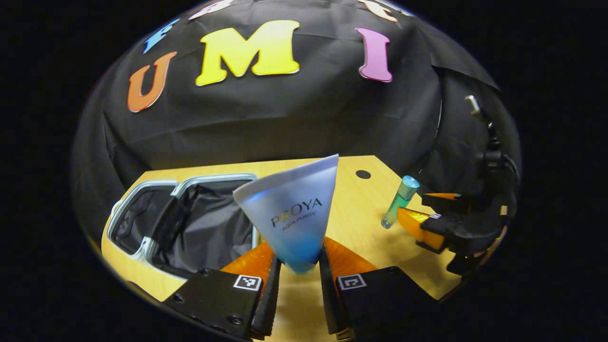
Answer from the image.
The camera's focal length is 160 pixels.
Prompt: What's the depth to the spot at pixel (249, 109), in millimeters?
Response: 416

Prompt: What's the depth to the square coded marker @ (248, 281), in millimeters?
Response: 58

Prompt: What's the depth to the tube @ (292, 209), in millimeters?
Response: 69

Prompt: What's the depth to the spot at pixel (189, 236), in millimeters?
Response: 233

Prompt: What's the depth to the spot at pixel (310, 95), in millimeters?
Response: 422

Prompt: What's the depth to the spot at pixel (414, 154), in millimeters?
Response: 589

